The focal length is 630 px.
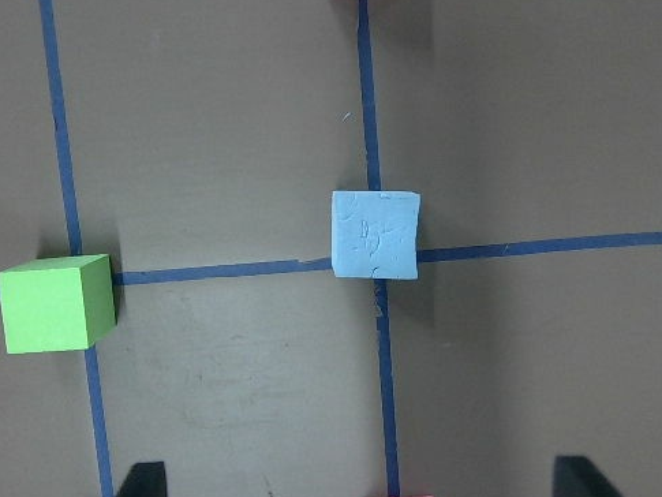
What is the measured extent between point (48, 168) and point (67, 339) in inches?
5.48

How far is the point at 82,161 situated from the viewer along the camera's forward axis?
0.487m

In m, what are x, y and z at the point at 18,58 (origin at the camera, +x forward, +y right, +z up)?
(0.477, -0.240, 0.146)

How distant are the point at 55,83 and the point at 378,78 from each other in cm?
24.9

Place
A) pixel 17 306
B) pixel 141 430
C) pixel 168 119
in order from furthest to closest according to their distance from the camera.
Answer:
pixel 141 430
pixel 168 119
pixel 17 306

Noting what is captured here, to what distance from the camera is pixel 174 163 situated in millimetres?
488

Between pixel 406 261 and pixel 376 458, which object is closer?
pixel 406 261

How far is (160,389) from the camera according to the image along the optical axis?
1.677ft

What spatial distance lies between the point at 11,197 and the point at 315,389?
0.286 metres

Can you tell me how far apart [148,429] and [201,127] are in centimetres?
24.9

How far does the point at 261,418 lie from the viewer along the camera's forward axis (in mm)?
515

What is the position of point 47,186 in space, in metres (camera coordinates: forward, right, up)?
(0.490, -0.223, 0.049)

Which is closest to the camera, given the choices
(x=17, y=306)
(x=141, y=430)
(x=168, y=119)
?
(x=17, y=306)

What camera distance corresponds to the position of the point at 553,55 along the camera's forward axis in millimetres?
481

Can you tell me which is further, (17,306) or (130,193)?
(130,193)

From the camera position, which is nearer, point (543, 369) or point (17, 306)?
point (17, 306)

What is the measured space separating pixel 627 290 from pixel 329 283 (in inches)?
9.15

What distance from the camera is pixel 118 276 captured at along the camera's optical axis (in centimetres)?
49.9

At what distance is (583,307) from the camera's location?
506 mm

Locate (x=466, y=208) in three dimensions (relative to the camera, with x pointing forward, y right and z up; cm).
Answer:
(49.5, 10.5, 3.1)

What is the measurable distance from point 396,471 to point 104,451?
0.792 feet

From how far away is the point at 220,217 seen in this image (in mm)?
494

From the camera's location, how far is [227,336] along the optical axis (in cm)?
50.6
